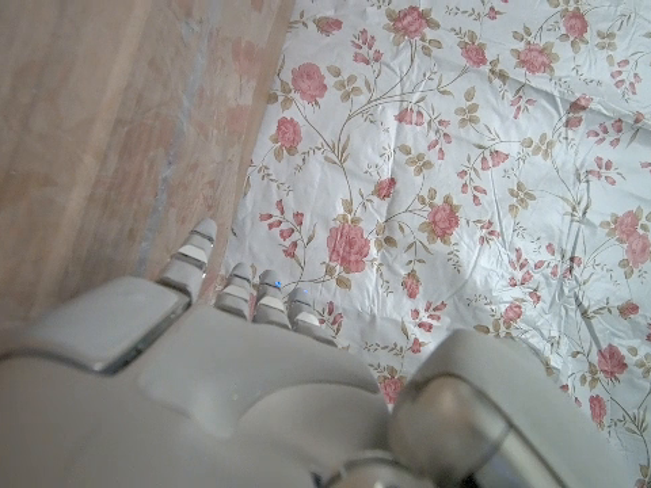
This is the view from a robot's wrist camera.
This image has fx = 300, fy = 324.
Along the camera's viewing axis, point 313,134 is 22 inches out.
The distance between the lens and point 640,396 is 24 inches.
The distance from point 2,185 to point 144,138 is 4 inches.
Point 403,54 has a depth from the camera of 22 inches.
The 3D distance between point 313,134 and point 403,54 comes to 8 inches.
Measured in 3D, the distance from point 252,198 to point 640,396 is 32 inches.
